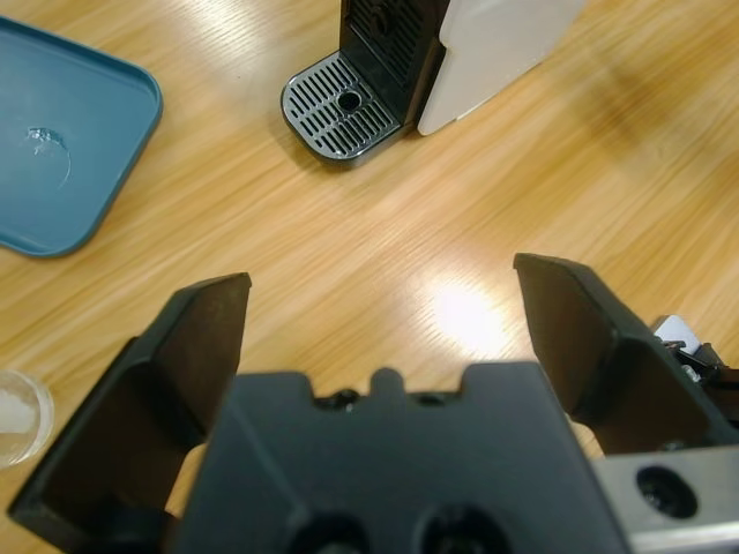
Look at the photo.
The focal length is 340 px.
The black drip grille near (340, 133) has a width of 2.8 inches.
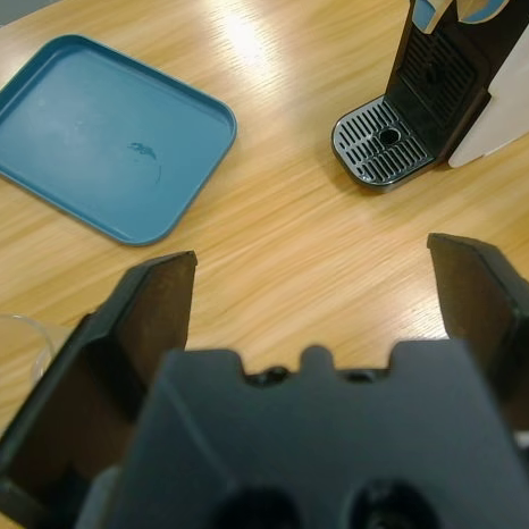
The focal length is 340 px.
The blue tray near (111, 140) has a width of 6.7 inches.
